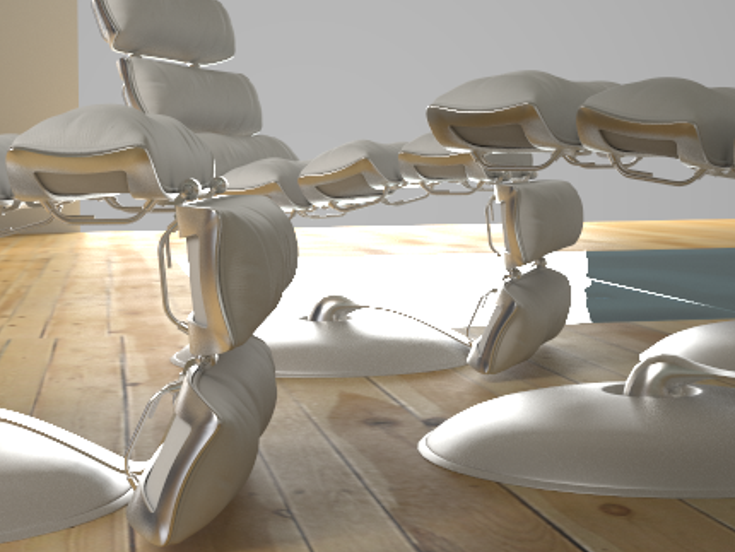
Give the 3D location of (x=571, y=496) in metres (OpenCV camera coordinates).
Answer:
(0.20, 0.22, 1.56)

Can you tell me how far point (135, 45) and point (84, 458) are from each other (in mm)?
1147

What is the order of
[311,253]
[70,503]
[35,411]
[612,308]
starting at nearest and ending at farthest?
[70,503] → [35,411] → [612,308] → [311,253]

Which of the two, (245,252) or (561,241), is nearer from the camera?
(245,252)

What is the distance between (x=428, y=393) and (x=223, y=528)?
0.84 m

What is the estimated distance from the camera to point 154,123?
143 cm

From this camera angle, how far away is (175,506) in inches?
51.2

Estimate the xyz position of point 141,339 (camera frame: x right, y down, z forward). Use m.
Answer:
(-0.44, 0.12, 2.98)

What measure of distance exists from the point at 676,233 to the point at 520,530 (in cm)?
574

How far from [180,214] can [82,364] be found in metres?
1.33

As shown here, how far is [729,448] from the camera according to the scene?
5.26 ft

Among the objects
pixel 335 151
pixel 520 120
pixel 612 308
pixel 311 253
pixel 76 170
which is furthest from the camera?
pixel 311 253

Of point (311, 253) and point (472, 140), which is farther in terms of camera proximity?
point (311, 253)

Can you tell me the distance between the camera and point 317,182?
7.82 ft

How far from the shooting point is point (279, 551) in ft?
4.42

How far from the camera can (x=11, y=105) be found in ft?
25.7

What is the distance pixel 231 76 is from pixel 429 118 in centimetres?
127

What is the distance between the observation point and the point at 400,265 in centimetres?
501

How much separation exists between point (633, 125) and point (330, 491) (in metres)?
0.48

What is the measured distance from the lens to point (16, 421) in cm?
156

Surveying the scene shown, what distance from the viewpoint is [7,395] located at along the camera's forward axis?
2.26 meters

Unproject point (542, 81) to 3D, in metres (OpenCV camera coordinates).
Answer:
(0.19, -0.21, 1.64)

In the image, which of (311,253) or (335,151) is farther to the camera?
(311,253)
